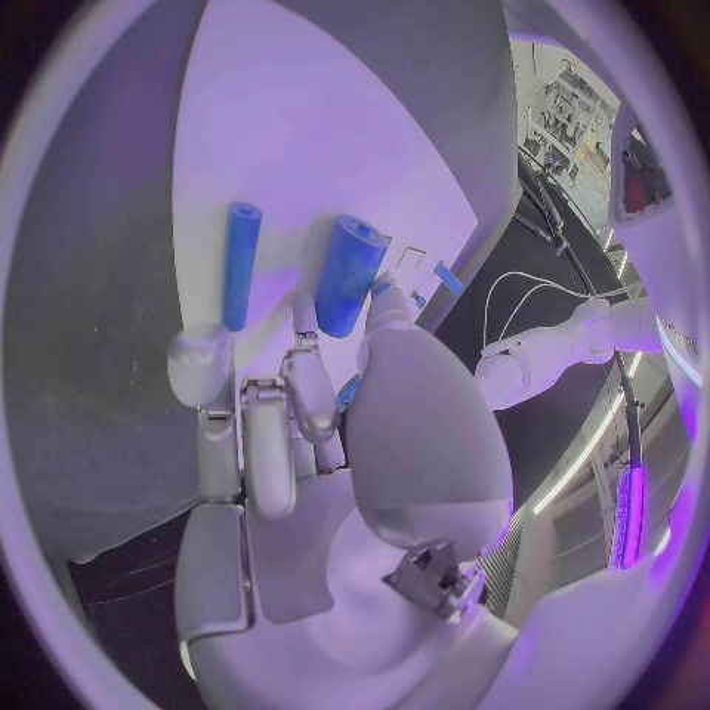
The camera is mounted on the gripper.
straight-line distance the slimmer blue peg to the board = 6 centimetres
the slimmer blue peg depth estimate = 7 centimetres
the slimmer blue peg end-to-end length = 5 centimetres
